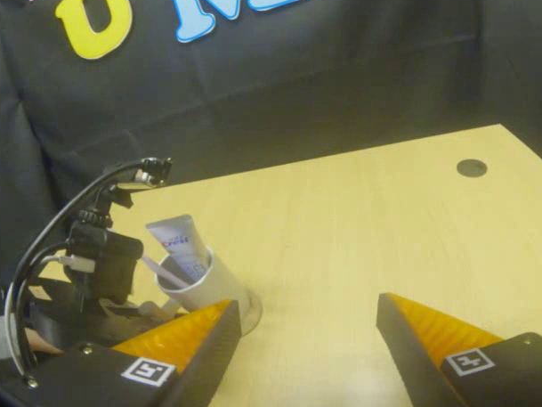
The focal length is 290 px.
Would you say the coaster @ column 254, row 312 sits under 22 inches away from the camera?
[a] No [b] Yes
b
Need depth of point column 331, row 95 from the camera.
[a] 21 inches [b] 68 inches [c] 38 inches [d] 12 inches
a
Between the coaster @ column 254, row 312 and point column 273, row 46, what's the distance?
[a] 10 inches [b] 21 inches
b
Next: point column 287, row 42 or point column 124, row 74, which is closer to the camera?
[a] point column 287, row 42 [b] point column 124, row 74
a
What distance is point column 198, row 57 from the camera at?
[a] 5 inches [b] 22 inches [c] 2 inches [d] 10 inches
b
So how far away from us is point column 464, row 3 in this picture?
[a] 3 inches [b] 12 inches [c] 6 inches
b
